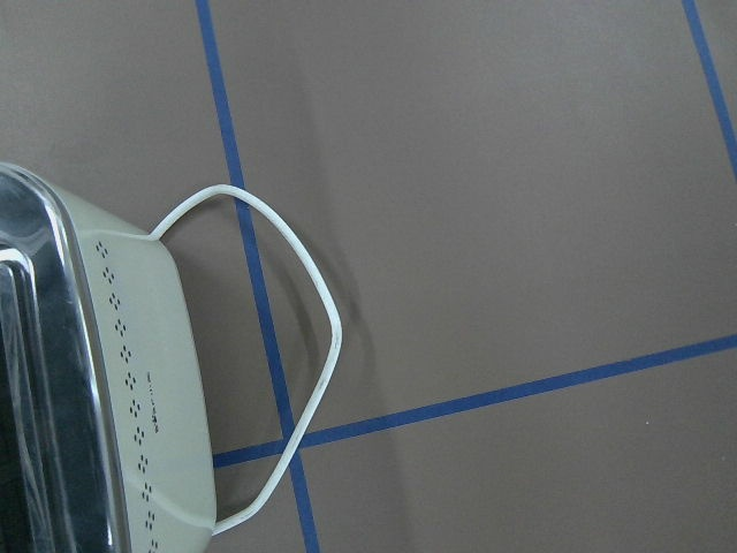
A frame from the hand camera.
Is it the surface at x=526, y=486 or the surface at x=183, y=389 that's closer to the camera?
The surface at x=183, y=389, I think.
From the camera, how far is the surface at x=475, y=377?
The camera is 41.4 centimeters from the surface at x=475, y=377.
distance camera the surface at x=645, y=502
I'd estimate 41.1 centimeters.
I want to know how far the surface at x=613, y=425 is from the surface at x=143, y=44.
The distance is about 47.9 centimeters.
